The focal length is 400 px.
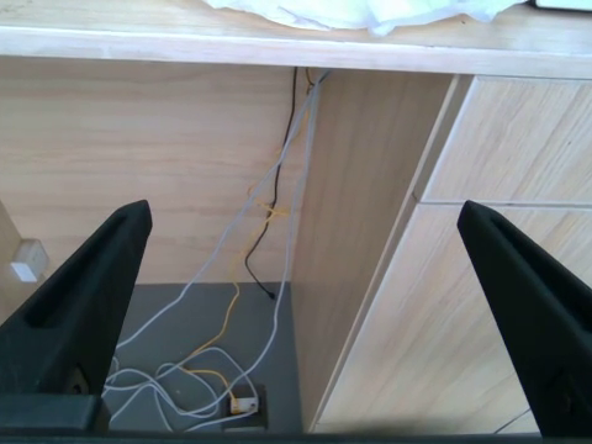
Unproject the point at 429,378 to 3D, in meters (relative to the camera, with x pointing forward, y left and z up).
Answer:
(0.676, -0.225, -0.263)

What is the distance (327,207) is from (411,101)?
1.150 ft

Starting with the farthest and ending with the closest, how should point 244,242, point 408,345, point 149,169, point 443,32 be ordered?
point 244,242
point 149,169
point 408,345
point 443,32

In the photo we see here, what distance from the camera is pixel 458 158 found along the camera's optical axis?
378 millimetres

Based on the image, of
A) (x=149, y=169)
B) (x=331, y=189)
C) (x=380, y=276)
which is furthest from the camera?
(x=149, y=169)

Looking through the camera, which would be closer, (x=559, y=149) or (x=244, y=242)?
(x=559, y=149)

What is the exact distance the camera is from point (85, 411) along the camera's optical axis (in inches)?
2.45

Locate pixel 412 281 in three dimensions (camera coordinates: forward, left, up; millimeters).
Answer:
(481, -138, -72)

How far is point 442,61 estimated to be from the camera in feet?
1.001

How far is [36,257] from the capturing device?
0.972 m

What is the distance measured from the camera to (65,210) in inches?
36.63

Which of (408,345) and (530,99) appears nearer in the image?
(530,99)

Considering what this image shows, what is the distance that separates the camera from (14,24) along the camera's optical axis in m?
0.253

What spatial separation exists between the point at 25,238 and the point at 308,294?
2.399ft

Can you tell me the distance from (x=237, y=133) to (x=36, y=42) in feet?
1.857

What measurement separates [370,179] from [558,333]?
1.434ft

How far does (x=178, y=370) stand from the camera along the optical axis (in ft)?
3.318

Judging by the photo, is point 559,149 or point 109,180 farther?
point 109,180

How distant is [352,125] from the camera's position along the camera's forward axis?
1.913 ft

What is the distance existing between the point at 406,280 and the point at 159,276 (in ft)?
2.810

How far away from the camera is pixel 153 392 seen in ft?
3.202

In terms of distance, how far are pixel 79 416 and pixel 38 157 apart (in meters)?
0.922

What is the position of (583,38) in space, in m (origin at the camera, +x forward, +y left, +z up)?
(0.314, -0.218, 0.139)
